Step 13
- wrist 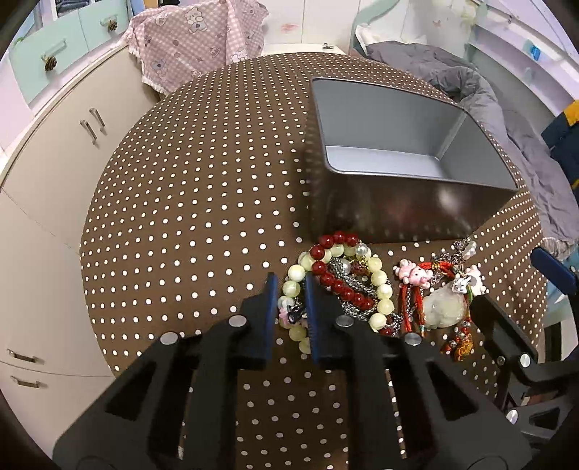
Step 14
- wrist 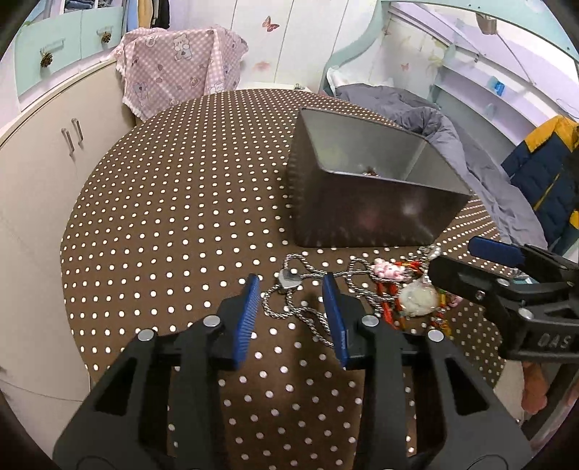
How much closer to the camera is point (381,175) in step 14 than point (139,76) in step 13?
432 mm.
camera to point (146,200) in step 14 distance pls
Roughly 160 mm.
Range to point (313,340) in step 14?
Roughly 118 mm.
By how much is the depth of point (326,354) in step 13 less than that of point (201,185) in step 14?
120 mm.
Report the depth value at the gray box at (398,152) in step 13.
Roughly 188 mm.
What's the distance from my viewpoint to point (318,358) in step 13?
Roughly 63 mm.
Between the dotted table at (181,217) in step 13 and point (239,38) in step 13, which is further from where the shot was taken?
Point (239,38) in step 13.
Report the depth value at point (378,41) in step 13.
Roughly 1060 mm.
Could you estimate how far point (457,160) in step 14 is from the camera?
Roughly 716 mm.
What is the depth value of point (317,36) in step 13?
Roughly 1208 mm.
